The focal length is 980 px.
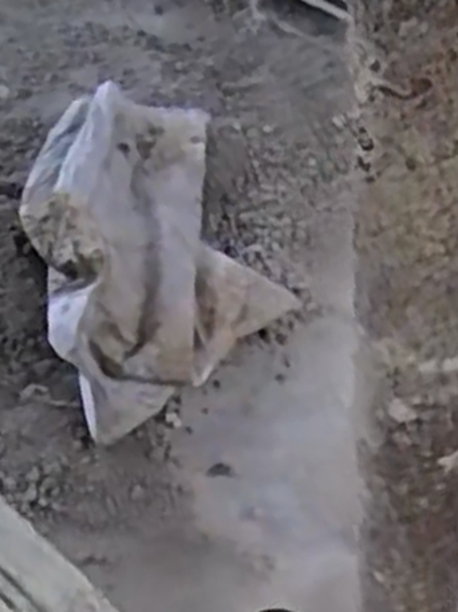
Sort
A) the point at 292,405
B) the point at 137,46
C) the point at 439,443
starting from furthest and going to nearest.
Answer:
the point at 137,46 → the point at 292,405 → the point at 439,443

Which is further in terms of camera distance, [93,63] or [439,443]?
[93,63]

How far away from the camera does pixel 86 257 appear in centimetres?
148.2

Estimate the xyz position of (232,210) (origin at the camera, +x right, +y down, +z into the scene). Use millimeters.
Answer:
(5, -166, 1714)

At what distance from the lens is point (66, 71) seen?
2057mm

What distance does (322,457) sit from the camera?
4.721ft

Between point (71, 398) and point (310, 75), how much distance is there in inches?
37.62

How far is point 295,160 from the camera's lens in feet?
6.03

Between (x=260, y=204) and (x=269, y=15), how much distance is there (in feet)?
1.89

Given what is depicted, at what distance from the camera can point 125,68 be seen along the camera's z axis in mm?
1993

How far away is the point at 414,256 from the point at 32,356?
1.25m

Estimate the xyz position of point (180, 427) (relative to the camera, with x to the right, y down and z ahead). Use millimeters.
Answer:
(-74, 180, 1470)

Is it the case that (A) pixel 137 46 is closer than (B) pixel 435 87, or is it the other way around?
(B) pixel 435 87

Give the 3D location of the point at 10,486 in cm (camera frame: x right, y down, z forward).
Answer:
(-30.7, 25.3, 137.2)

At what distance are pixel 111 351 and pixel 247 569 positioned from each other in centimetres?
35.9

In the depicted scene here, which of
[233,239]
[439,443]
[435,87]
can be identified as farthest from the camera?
[233,239]

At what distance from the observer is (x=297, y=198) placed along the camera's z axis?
1.80 meters

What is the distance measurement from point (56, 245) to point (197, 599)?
1.841 ft

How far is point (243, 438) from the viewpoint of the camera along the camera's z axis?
1.46 metres

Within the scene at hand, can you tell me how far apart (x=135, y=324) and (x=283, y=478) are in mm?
310

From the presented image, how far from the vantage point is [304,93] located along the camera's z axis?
2.02 metres

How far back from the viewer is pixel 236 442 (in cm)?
145.7
